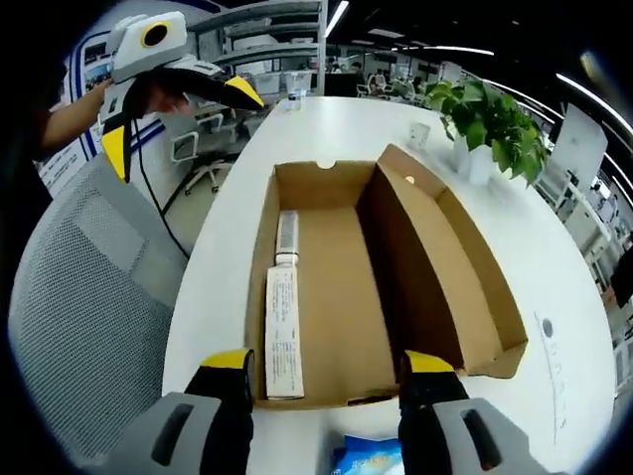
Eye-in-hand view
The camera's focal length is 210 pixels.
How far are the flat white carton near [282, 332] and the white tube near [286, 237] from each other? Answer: around 14 cm
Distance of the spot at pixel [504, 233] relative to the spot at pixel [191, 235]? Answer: around 174 cm
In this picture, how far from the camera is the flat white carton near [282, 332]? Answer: around 15 cm
